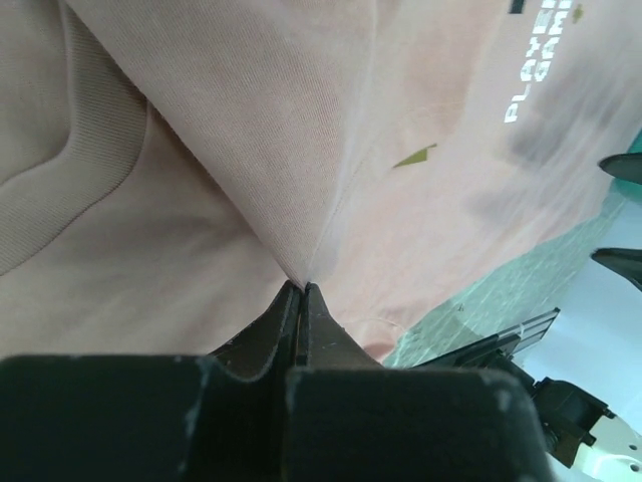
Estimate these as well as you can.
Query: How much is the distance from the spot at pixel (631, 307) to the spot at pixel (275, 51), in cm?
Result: 78.6 centimeters
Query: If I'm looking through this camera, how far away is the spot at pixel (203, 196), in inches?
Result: 6.1 inches
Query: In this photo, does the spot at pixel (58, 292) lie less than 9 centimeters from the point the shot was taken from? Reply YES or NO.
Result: NO
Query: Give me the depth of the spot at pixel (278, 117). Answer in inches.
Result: 5.1 inches
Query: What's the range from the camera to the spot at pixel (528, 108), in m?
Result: 0.271 meters
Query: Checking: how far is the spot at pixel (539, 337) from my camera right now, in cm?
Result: 76.1 centimeters
